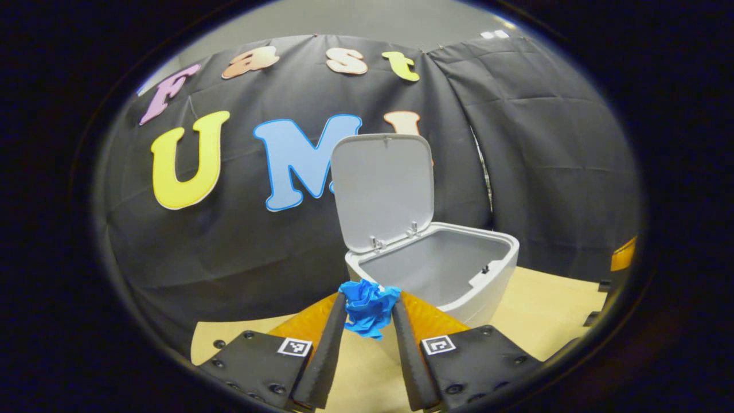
Looking at the spot at pixel [473, 155] and the spot at pixel [272, 136], what sits nearer the lens is the spot at pixel [272, 136].
The camera sees the spot at pixel [292, 297] at a depth of 66 cm.
The distance between the lens and the spot at pixel [459, 300] is 17 cm.
The camera is separated from the spot at pixel [295, 307] by 66 cm.
The depth of the spot at pixel [244, 175] is 58 cm.
The direct distance between the spot at pixel [292, 297] and the spot at pixel [375, 267] works out to 54 cm.
Seen from the camera, the spot at pixel [375, 267] lies at a depth of 35 cm.
